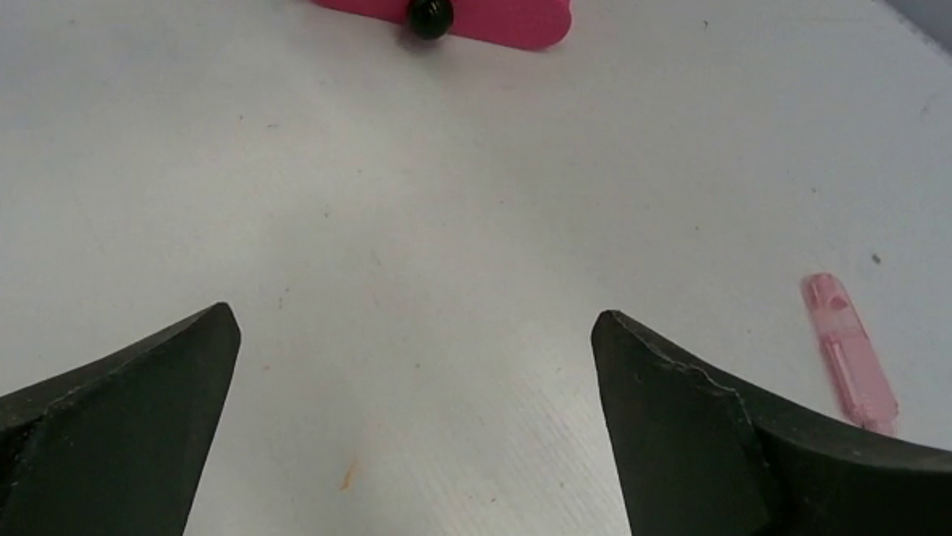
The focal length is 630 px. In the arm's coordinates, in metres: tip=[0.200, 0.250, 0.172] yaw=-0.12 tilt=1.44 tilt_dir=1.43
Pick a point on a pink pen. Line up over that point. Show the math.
Pink pen: pixel (864, 390)
Going straight down, the gripper lands at: (373, 472)
Gap right in the picture ≈ 0.258 m
Gap up in the picture ≈ 0.050 m
Picture right, in the arm's axes = (cos(yaw), sin(yaw)) = (cos(-0.12), sin(-0.12)) = (0.993, -0.120)
Picture up, in the arm's axes = (-sin(yaw), cos(yaw)) = (0.120, 0.993)
Move = gap right · picture right + gap up · picture up = 0.258 · (0.993, -0.120) + 0.050 · (0.120, 0.993) = (0.262, 0.019) m
New position = tip + move = (0.200, 0.250) + (0.262, 0.019) = (0.462, 0.269) m
Length of the move = √(0.262² + 0.019²) = 0.263 m
Already lined up (within 0.02 m)? 0.263 ≥ 0.02, so no
